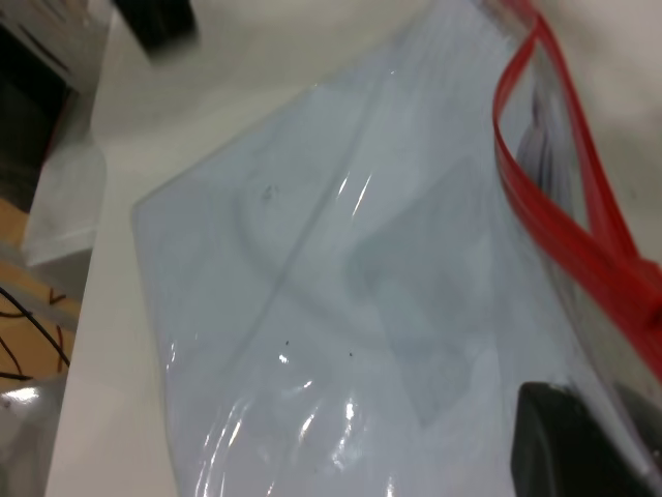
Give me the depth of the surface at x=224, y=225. Around 13.5 inches.
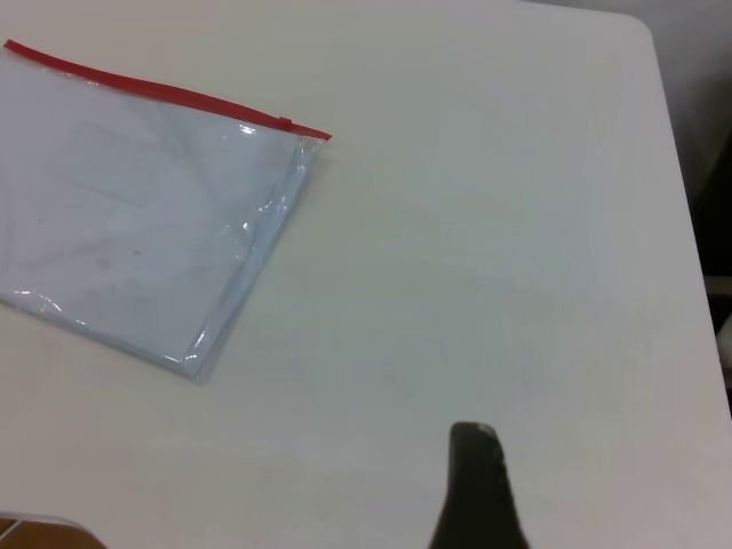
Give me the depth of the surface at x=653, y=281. Around 21.7 inches.
